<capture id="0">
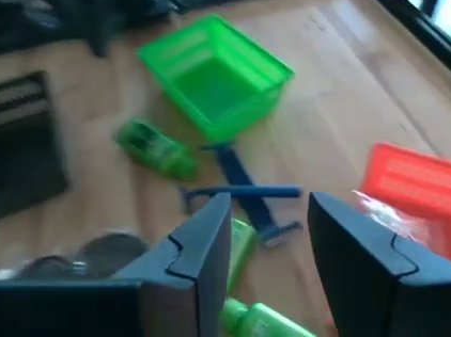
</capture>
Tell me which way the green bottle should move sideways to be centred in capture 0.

Right

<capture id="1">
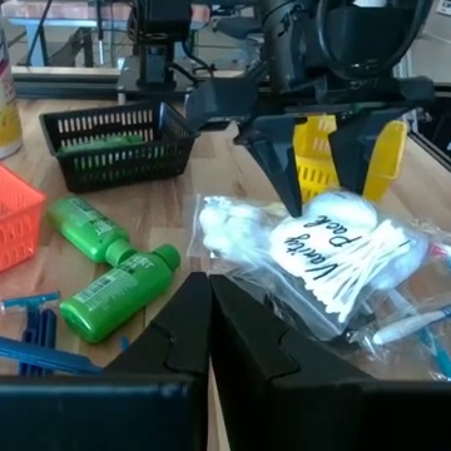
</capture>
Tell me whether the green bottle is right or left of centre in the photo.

Left

